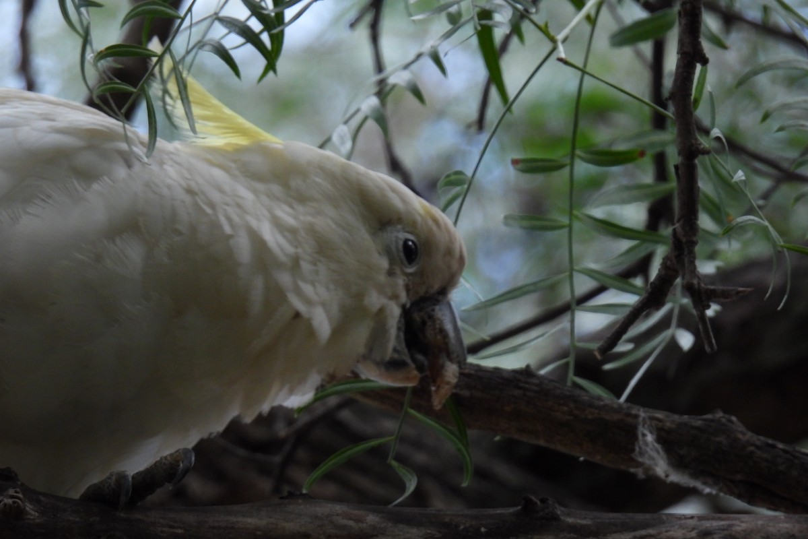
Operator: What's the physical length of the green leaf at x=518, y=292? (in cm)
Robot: 4.7
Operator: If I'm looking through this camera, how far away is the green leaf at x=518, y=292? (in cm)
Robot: 55.7
